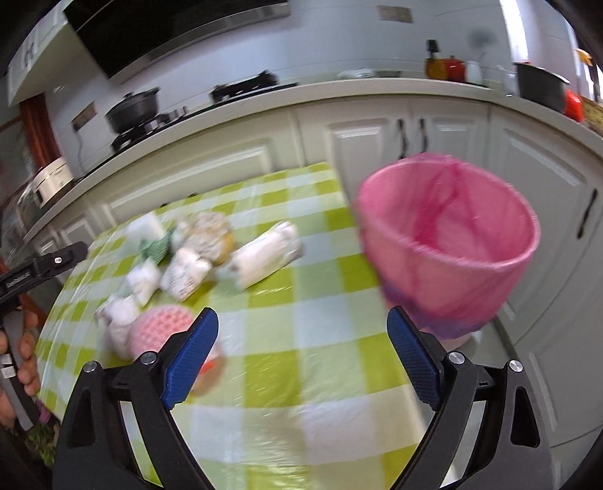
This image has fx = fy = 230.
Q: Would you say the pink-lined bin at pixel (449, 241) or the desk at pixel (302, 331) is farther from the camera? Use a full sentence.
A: Given the pink-lined bin at pixel (449, 241) and the desk at pixel (302, 331), the farther one from the lens is the pink-lined bin.
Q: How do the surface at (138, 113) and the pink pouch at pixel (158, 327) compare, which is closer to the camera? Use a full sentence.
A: Of the surface at (138, 113) and the pink pouch at pixel (158, 327), the camera is closer to the pink pouch at pixel (158, 327).
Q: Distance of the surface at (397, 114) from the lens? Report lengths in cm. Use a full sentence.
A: The depth of the surface at (397, 114) is 47.4 centimetres.
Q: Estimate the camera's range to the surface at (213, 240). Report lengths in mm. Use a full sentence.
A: Looking through the camera, the surface at (213, 240) is about 308 millimetres away.
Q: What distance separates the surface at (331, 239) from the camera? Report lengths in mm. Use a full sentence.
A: The surface at (331, 239) appears at a camera distance of 322 millimetres.
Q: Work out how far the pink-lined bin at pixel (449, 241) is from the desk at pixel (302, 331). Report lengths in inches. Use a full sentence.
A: The vector from the pink-lined bin at pixel (449, 241) to the desk at pixel (302, 331) has a length of 12.3 inches.
